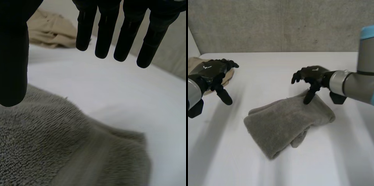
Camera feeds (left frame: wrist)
1. Could you estimate how far the beige garment @ (x=53, y=29) is from the camera? (Unit: m) Round it. Digits only.
0.52
2. Farther one, the surface at (x=62, y=63) or the surface at (x=145, y=27)?
surface at (x=145, y=27)
3. Let me check the distance from the surface at (x=65, y=69) to the beige garment @ (x=53, y=29). (Unit: m) Round it. Digits only.
0.21
4. is the camera less than 0.3 meters away from the surface at (x=173, y=41)
No.
5. For the surface at (x=65, y=69) and the surface at (x=127, y=69), whose distance to the camera is larger?
surface at (x=127, y=69)
